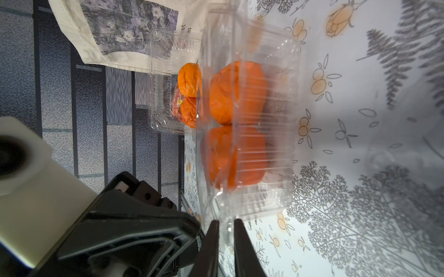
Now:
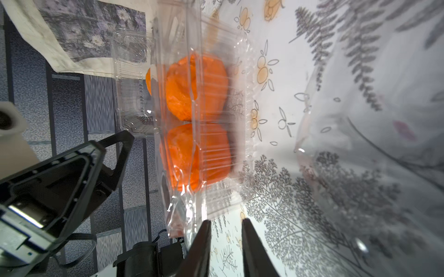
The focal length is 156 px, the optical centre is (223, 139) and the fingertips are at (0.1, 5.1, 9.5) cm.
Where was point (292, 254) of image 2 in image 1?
[342, 254]
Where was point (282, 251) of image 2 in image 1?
[330, 252]
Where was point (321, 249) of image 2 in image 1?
[380, 252]
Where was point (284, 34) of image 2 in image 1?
[350, 52]
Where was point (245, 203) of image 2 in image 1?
[284, 204]
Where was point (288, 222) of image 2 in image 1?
[340, 225]
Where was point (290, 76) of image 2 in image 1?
[355, 91]
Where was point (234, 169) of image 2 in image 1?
[272, 172]
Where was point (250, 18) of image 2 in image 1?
[306, 30]
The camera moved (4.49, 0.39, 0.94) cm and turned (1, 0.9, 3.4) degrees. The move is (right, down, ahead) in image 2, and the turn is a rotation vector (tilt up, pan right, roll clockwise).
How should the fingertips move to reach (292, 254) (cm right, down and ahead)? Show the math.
Match in image 1: (342, 254)
Lens distortion: small
With the camera's turn undone = (342, 254) rotated by (-1, -0.9, -3.4) degrees = (346, 250)
Shift in x = 346 - 292 = 54 px
Pixels from centre = 346 - 223 = 123 px
Depth = (focal length * move right - pixels from centre * move ahead) / shift = (156 * 4.49 - 123 * 0.94) / 54 = (700.44 - 115.62) / 54 = 584.82 / 54 = 10.8 cm
Right of the camera: about 4.8 cm
Down from the camera: about 7.4 cm
Offset = (right, down, depth) - fingertips = (4.8, 7.4, 10.8) - (0.1, 5.1, 9.5) = (4.7, 2.3, 1.3) cm
Would closing now pinch that exact spot? no
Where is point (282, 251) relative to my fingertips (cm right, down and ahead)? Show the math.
Match in image 1: (330, 252)
Lens distortion: small
With the camera's turn undone = (330, 252) rotated by (-1, -0.9, -3.4) degrees = (334, 248)
Shift in x = 334 - 282 = 52 px
Pixels from centre = 334 - 223 = 111 px
Depth = (focal length * move right - pixels from centre * move ahead) / shift = (156 * 4.49 - 111 * 0.94) / 52 = (700.44 - 104.34) / 52 = 596.1 / 52 = 11.5 cm
Right of the camera: about 4.4 cm
Down from the camera: about 7.8 cm
Offset = (right, down, depth) - fingertips = (4.4, 7.8, 11.5) - (0.1, 5.1, 9.5) = (4.3, 2.7, 2.0) cm
Would closing now pinch that exact spot? no
